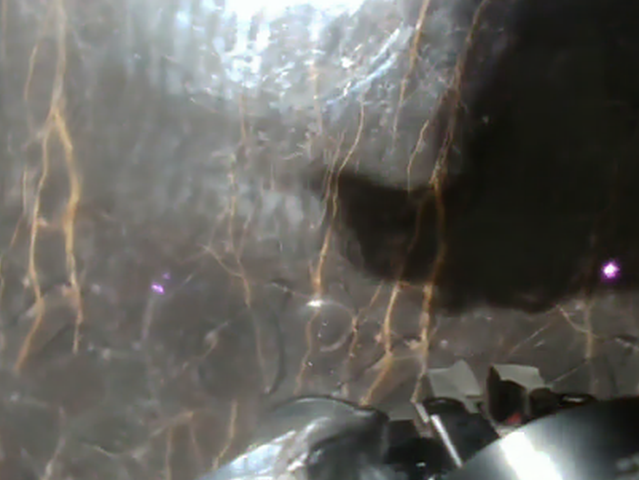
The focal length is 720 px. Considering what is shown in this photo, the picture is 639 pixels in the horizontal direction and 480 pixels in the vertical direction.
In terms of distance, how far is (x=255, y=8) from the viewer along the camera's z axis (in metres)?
0.261

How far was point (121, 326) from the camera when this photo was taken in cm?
31.0

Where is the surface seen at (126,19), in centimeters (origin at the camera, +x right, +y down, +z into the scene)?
(-7.0, -8.0, 26.5)

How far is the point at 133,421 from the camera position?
1.074ft

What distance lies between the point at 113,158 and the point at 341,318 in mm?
112

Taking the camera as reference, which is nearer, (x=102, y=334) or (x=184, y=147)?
(x=184, y=147)

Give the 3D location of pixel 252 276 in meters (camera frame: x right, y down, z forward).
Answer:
(-0.028, 0.015, 0.300)

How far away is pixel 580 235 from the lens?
28.7cm

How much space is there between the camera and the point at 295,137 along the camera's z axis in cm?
27.8

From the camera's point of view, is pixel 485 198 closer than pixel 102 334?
Yes

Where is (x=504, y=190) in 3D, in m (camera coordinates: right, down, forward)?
(0.073, -0.020, 0.282)

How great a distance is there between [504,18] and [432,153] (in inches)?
2.20

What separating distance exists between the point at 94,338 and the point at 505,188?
0.599ft

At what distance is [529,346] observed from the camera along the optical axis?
30.6cm

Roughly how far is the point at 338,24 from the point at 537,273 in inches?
5.05

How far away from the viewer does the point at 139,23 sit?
265 mm

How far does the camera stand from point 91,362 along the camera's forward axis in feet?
1.042

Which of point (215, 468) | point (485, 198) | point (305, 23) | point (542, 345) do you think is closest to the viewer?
point (305, 23)

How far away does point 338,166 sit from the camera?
281 mm

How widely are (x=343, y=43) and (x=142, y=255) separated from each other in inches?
4.63

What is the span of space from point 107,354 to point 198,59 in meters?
0.133

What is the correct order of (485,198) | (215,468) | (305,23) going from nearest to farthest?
1. (305,23)
2. (485,198)
3. (215,468)

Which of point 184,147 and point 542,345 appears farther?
point 542,345
